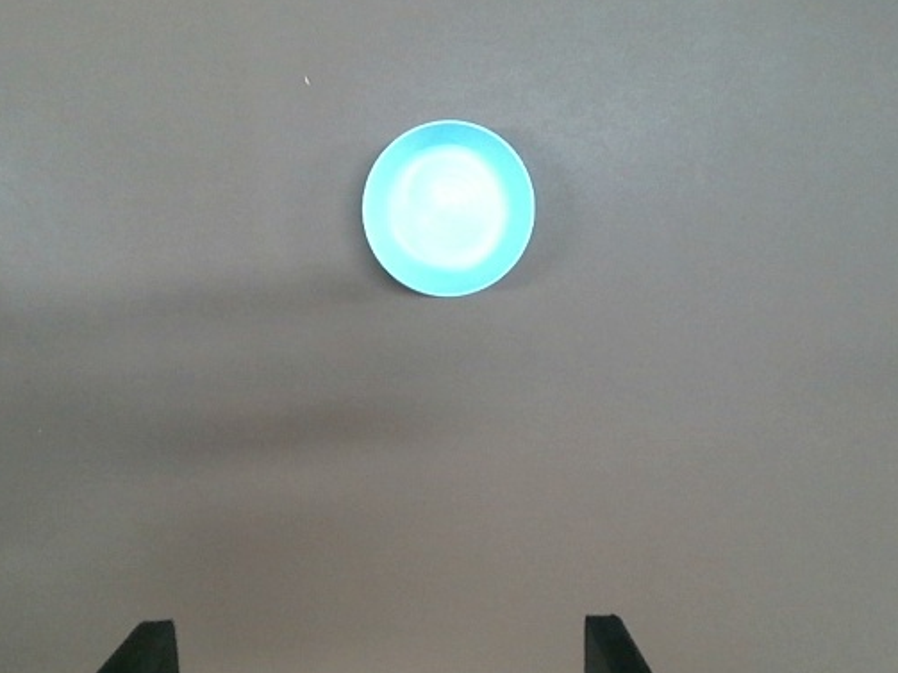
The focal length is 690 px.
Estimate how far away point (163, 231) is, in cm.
52.9
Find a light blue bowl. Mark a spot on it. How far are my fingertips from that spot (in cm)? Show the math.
Where the fingertips would meet: at (382, 629), depth ≈ 16.4 cm
Light blue bowl: at (449, 209), depth ≈ 51.4 cm
Ahead = object depth - fingertip depth = 51.4 - 16.4 = 35.0 cm
Right of the fingertips ≈ 2.7 cm
Down from the fingertips ≈ -18.5 cm
Total distance = sqrt(ahead^2 + right^2 + down^2) = sqrt(35.0^2 + 2.7^2 + (-18.5)^2) = 39.7 cm
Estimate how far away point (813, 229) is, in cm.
51.9
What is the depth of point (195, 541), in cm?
59.2
